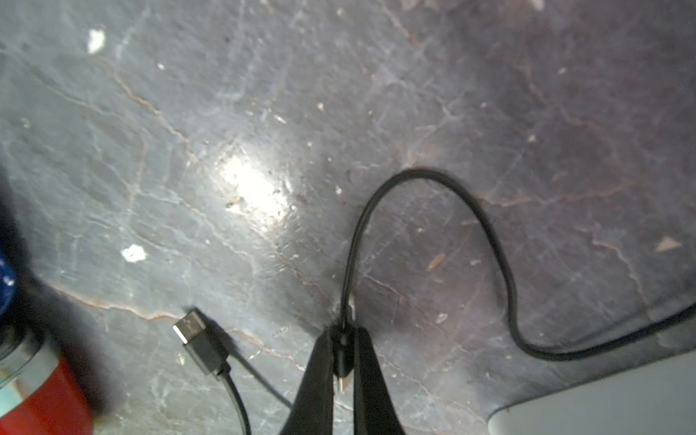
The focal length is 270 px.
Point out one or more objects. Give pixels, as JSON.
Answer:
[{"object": "black cable", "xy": [495, 240]}]

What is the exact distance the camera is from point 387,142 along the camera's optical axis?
0.237 ft

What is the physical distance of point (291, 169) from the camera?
7.6cm

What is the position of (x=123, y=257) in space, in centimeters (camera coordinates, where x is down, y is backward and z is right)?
(1.3, -8.9, -7.7)

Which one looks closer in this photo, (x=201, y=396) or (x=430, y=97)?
(x=430, y=97)

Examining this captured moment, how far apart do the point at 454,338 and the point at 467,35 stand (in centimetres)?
8.8

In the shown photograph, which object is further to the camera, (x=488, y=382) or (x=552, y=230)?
(x=488, y=382)

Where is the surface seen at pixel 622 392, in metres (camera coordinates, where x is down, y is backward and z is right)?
(0.054, -0.094, 0.092)

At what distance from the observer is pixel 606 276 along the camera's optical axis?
0.09 metres

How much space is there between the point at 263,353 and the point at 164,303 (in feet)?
0.13

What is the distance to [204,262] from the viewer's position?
0.09 m

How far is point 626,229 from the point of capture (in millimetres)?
80

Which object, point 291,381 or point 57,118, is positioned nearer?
point 57,118

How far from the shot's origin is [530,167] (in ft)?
0.24

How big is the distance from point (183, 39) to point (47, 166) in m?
0.06

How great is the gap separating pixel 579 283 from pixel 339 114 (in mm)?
90

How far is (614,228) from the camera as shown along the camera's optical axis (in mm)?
80

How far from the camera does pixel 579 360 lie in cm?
9.8
